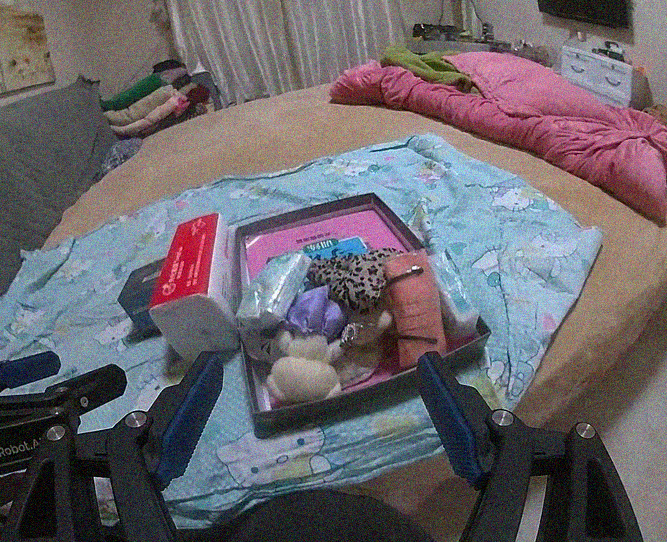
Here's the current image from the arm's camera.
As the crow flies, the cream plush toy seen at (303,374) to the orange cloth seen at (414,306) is 0.105 m.
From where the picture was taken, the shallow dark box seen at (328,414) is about 0.251 m away.
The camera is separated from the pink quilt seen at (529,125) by 0.579 m.
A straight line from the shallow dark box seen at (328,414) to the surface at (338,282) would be 0.118 m long.
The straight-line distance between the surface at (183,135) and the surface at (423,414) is 1.479 m.
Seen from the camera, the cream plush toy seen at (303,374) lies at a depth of 0.236 m.
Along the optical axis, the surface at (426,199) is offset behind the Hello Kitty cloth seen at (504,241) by 0.090 m.
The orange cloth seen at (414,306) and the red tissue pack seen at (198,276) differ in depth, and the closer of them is the orange cloth.
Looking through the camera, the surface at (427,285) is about 0.251 m away.
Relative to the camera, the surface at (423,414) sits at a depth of 0.243 m.
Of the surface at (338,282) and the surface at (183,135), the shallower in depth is the surface at (338,282).
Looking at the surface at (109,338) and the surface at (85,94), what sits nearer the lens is the surface at (109,338).
